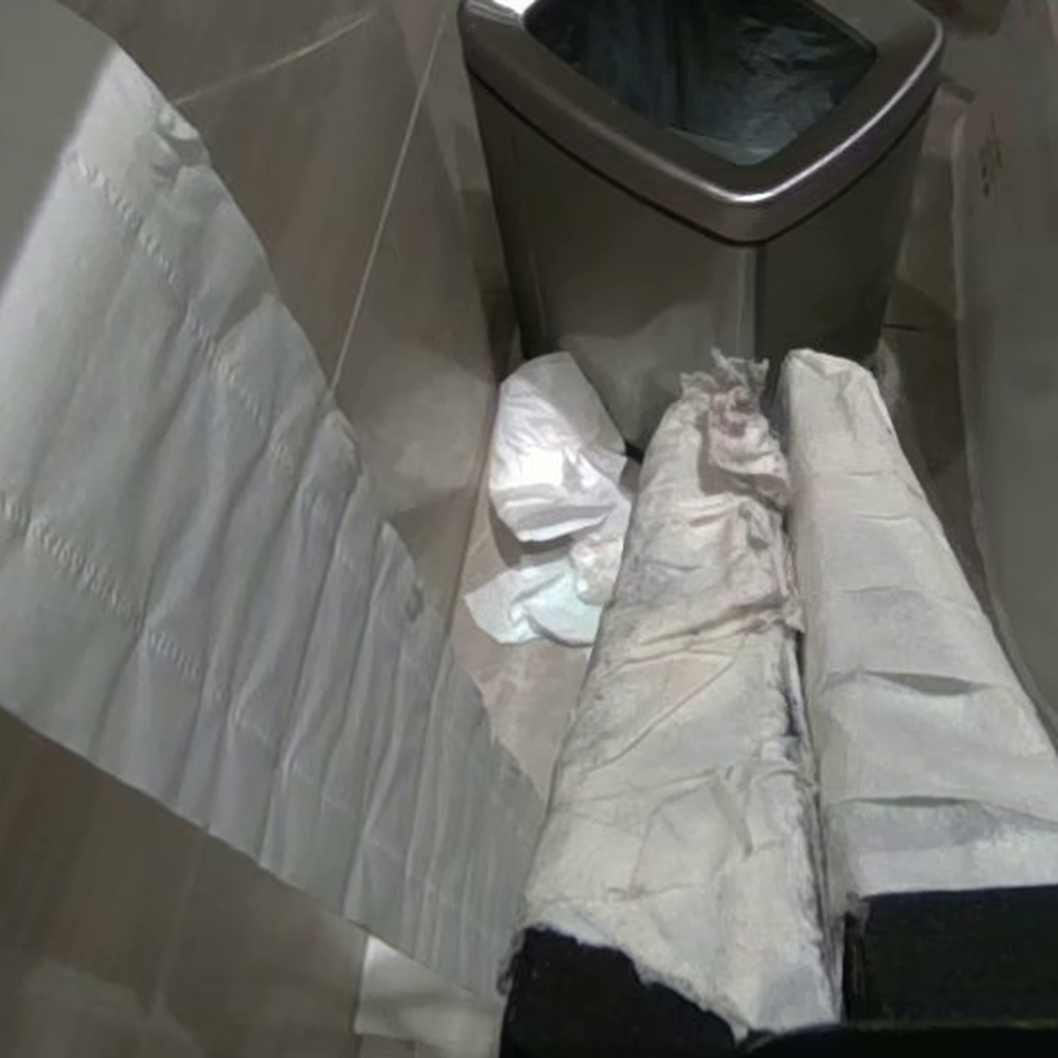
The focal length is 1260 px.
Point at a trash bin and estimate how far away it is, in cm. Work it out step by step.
Location: (697, 61)
Edges: (491, 189), (927, 101)
Apparent size = √((927 - 491)² + (189 - 101)²) = 445 px
Actual size ≈ 25.9 cm
Distance = focal length × actual size / apparent size = 1260 × 25.9 / 445 = 73.3 cm
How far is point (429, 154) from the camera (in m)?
0.690
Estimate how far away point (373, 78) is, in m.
0.590
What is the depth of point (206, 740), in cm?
24.8
